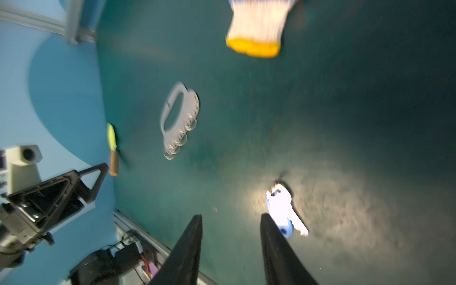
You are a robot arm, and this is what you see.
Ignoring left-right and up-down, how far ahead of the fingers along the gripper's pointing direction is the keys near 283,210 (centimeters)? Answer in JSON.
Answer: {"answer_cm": 6.1}
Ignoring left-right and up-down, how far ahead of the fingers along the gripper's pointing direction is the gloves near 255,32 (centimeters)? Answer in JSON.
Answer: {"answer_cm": 14.0}
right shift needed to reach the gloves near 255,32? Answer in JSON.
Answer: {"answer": true}
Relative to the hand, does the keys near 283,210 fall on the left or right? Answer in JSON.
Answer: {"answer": "right"}
